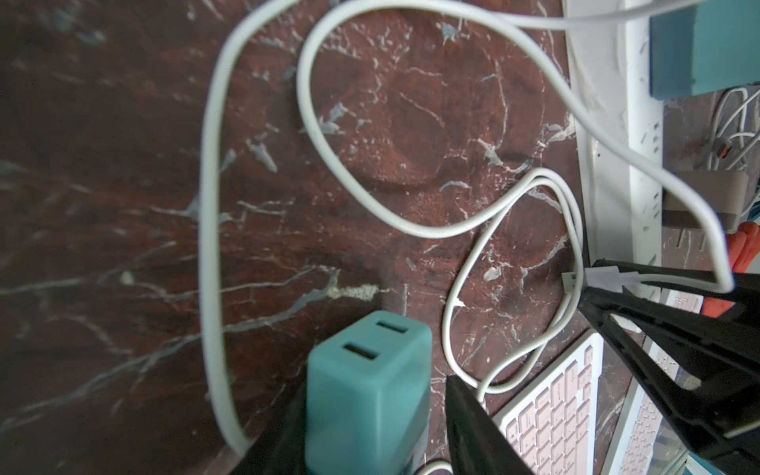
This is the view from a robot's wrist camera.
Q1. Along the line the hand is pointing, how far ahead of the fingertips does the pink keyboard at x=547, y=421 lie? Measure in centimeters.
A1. Looks like 4.9cm.

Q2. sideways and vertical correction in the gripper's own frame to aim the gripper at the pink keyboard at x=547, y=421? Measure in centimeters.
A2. Go 11.8cm to the right and 10.3cm down.

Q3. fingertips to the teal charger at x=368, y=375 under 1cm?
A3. no

